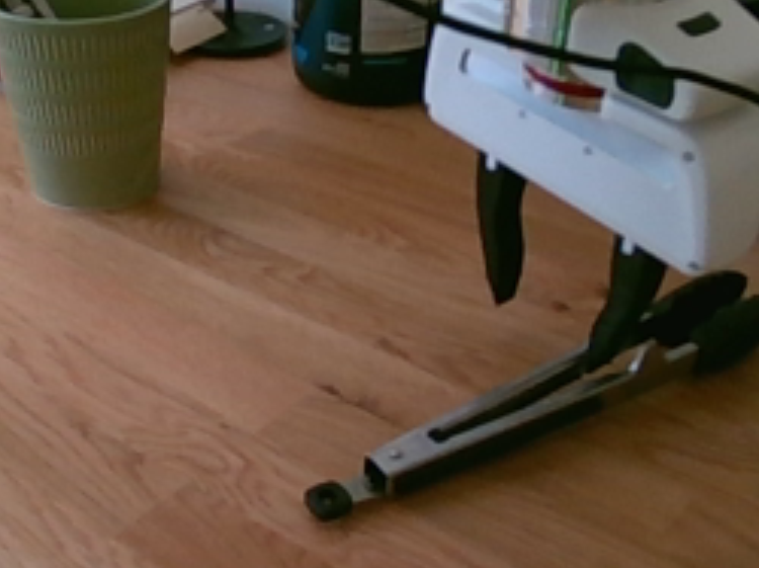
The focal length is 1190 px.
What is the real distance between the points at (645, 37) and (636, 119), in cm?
3.8
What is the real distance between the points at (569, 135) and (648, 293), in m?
0.090
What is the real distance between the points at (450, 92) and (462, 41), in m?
0.033
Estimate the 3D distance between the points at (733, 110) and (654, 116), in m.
0.034
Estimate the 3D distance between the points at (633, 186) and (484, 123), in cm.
10.3
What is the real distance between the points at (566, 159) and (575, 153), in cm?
0.8
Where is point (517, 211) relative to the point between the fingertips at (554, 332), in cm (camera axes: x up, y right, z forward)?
6.8, -2.1, -0.5
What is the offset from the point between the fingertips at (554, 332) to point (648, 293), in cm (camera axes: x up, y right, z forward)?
2.2, 3.1, -7.3
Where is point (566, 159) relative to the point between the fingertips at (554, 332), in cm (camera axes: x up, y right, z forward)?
8.8, -1.2, -8.4
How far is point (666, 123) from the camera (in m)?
0.508
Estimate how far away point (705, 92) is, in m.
0.488
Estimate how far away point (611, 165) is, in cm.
55.7
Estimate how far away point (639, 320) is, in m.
0.607
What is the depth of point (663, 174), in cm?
53.3
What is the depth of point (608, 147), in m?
0.555
